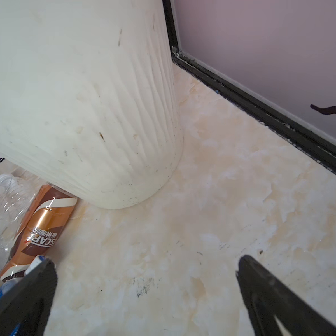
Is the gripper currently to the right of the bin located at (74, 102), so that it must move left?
yes

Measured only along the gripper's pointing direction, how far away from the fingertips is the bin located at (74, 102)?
Approx. 7.3 centimetres.

